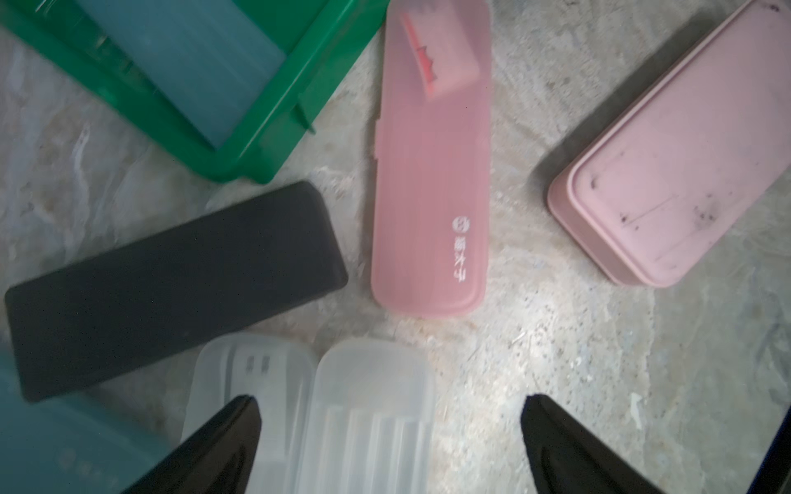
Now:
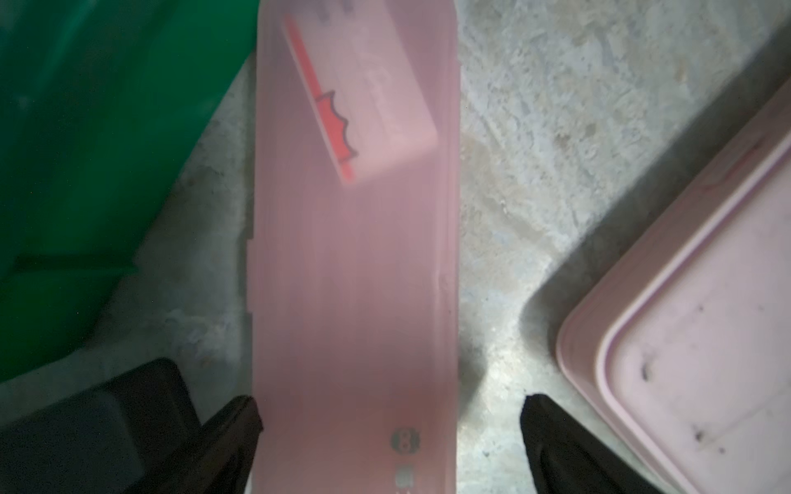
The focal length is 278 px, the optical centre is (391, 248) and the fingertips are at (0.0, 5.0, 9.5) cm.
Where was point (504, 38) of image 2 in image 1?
[516, 30]
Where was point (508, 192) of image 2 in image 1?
[518, 112]
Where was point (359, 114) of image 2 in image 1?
[439, 57]
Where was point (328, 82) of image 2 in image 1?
[423, 41]
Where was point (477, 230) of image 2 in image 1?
[500, 132]
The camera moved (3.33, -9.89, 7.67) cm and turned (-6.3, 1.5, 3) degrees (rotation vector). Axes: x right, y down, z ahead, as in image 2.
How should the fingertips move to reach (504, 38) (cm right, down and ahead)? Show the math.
Match in image 1: (516, 30)
Lens distortion: small, but non-square pixels can throw off triangulation
Estimated depth ≈ 11.8 cm
Right of the camera ≈ 4.8 cm
Down from the camera ≈ -8.4 cm
Offset = (right, down, depth) - fingertips = (4.8, -8.4, 11.8) - (0.0, 5.0, 9.5) = (4.8, -13.4, 2.3) cm
Between the fingers? no
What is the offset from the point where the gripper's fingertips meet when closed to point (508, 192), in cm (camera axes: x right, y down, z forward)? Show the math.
Match in image 1: (518, 112)
Lens distortion: small
Corrected for the turn = (518, 112) rotated by (6.3, -1.5, -3) degrees = (509, 67)
Shift in y = 67 - 192 = -125 px
Pixels from centre = 67 - 248 = -181 px
Depth = (focal length × move down - pixels from centre × move ahead) / shift = (278 × (-9.89) - (-181) × 7.67) / (-125) = (-2749.42 - (-1388.27)) / (-125) = -1361.15 / (-125) = 10.9 cm
Right of the camera = (x - centre x) × depth / focal length = (508 - 391) × 10.9 / 278 = 4.6 cm
Down from the camera = (y - centre y) × depth / focal length = (192 - 248) × 10.9 / 278 = -2.2 cm
Offset = (right, down, depth) - fingertips = (4.6, -2.2, 10.9) - (0.0, 5.0, 9.5) = (4.6, -7.2, 1.4) cm
Between the fingers? no
